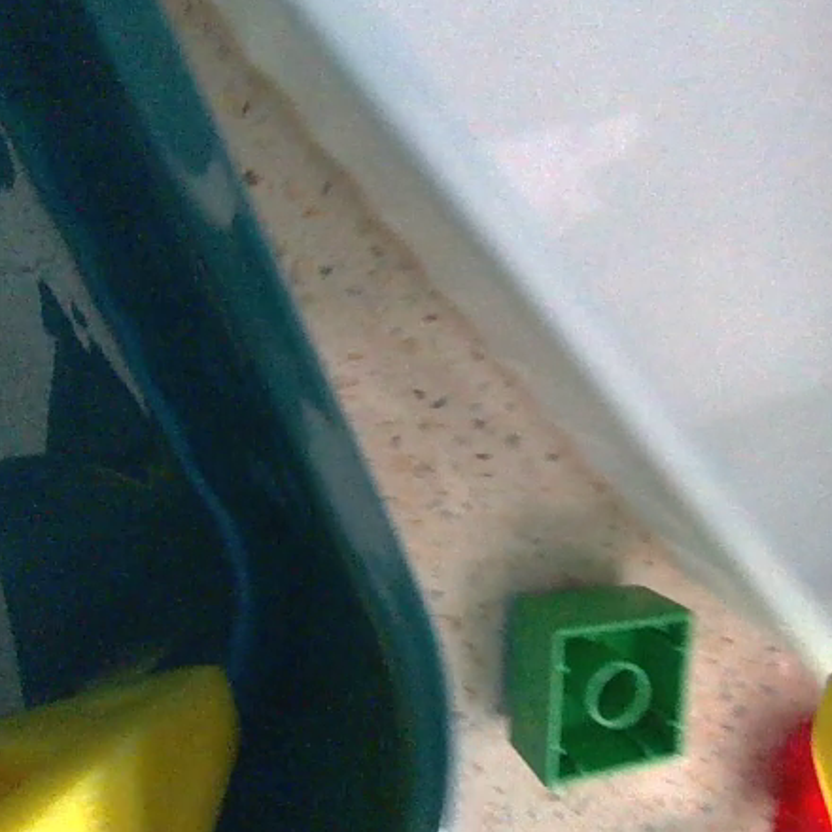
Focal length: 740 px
**Of left or right, which half of the picture lacks the green lego at (600, 681)?**
left

**To move the white tray at (761, 269) toward the middle of the image, do I slide it left or right?**
left

